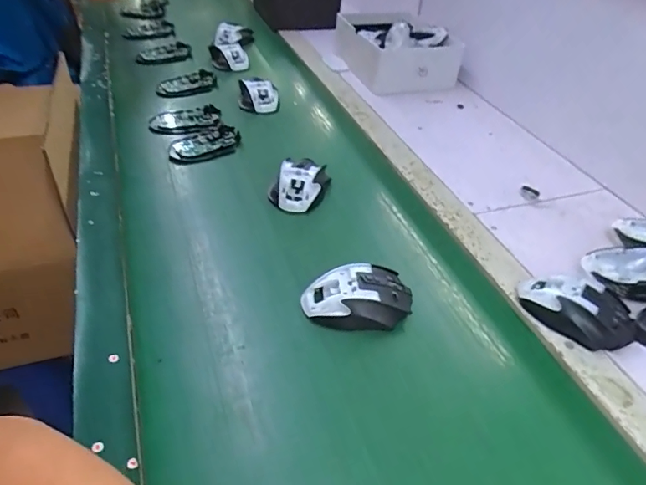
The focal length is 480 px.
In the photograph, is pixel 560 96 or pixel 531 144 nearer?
pixel 531 144

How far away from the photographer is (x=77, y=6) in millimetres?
1100

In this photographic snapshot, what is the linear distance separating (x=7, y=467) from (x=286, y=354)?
234 millimetres

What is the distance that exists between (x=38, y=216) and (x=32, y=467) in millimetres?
391

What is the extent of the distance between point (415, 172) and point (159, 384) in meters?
0.483

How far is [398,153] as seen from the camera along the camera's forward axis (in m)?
0.791

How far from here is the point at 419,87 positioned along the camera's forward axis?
0.984 metres

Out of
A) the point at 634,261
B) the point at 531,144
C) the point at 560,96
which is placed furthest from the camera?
the point at 560,96

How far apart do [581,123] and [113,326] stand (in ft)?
3.324

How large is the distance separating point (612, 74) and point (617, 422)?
82.2cm

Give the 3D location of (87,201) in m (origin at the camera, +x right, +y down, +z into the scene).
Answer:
(-0.307, -0.053, 0.622)

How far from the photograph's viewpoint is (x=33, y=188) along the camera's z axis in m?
0.592

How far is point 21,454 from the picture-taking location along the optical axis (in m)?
0.322

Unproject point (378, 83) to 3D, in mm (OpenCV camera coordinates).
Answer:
(114, -326, 975)

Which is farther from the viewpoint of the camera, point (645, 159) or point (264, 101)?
point (645, 159)

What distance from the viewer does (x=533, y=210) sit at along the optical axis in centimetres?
68.7

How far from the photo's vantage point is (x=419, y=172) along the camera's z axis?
743 mm

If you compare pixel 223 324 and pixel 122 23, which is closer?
pixel 223 324

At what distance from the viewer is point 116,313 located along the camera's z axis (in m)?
0.477

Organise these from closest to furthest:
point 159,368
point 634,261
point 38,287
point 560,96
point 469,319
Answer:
point 159,368 < point 469,319 < point 634,261 < point 38,287 < point 560,96

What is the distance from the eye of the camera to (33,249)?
642 mm

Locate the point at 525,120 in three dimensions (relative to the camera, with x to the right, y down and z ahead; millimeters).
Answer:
(444, -267, 1043)

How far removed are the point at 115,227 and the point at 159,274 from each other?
0.120 meters
